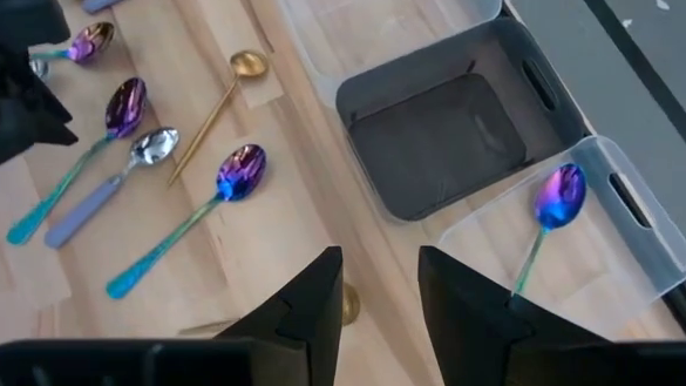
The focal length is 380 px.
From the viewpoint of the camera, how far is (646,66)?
137.6cm

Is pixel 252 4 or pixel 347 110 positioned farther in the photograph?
pixel 252 4

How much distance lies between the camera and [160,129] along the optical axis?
1.328 ft

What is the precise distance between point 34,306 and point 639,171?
1.619 m

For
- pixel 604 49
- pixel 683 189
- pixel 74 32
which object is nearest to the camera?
pixel 74 32

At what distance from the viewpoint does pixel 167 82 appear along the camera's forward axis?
42.0 cm

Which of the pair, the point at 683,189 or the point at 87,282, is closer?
the point at 87,282

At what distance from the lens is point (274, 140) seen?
40.9 centimetres

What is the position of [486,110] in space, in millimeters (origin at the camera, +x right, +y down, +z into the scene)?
(158, -91, 418)

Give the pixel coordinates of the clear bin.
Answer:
[651,235]

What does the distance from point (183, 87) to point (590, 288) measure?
478 mm

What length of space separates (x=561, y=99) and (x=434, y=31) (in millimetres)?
166

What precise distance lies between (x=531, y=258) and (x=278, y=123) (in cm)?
30.0

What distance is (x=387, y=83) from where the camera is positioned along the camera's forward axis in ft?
1.234

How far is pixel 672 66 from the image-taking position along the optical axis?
1.380 metres

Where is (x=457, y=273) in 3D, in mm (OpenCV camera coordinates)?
(26, 18, 85)

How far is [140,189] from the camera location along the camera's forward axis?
39.4cm

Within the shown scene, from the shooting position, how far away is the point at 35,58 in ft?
1.379
